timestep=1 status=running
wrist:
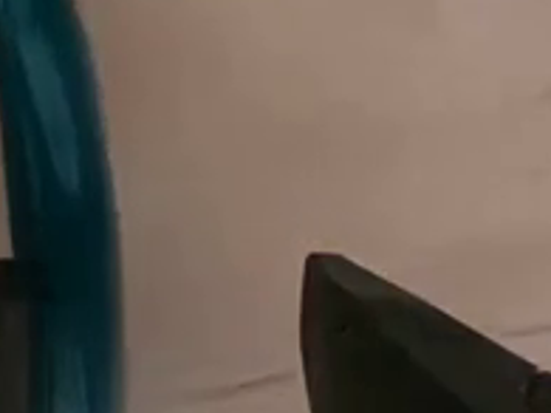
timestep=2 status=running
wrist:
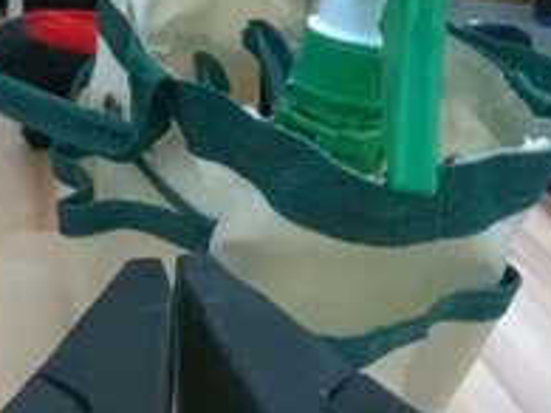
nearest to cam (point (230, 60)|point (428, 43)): point (428, 43)
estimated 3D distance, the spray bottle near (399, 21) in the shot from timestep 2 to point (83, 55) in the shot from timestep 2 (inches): 11
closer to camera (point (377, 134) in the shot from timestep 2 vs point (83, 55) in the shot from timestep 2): point (377, 134) in the shot from timestep 2
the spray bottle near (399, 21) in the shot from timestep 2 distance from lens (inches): 9
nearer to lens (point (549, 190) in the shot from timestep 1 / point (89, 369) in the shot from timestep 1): point (89, 369) in the shot from timestep 1
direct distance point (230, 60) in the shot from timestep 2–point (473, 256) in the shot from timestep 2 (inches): 7
